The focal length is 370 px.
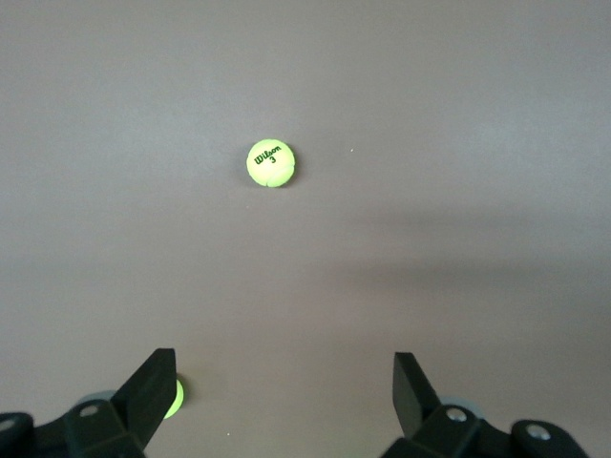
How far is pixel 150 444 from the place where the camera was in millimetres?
657

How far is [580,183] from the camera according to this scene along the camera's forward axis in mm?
570

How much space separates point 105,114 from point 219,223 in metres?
0.241

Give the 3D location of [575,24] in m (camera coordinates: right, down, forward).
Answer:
(0.387, -0.303, 0.533)

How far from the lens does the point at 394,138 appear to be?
564mm

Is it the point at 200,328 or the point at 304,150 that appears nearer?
the point at 304,150

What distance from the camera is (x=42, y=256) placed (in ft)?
1.979

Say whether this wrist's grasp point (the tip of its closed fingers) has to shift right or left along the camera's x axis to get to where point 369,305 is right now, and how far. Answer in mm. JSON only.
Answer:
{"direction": "right", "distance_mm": 111}

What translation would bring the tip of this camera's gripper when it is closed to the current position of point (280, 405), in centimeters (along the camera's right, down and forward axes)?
(-3.9, 23.6, 47.4)

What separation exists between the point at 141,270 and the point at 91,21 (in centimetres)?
38.3

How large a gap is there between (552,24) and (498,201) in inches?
10.40

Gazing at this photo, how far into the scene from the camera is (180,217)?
58.9cm

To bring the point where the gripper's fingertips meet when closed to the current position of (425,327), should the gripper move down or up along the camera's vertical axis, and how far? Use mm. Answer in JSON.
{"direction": "down", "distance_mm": 95}

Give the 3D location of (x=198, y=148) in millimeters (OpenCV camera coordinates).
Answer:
(-171, -131, 571)

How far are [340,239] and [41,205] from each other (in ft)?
1.584

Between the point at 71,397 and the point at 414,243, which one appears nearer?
the point at 414,243

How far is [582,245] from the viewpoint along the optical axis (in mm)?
586

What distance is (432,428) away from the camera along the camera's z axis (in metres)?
0.104

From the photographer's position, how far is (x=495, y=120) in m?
0.557

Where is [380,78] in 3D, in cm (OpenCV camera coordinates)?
(10.7, -23.1, 55.0)

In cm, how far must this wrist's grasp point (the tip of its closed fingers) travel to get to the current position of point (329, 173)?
44.1

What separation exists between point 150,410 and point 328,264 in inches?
18.74

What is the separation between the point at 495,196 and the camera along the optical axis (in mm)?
575

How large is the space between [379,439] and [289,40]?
67.3cm

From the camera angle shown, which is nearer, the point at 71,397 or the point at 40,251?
the point at 40,251
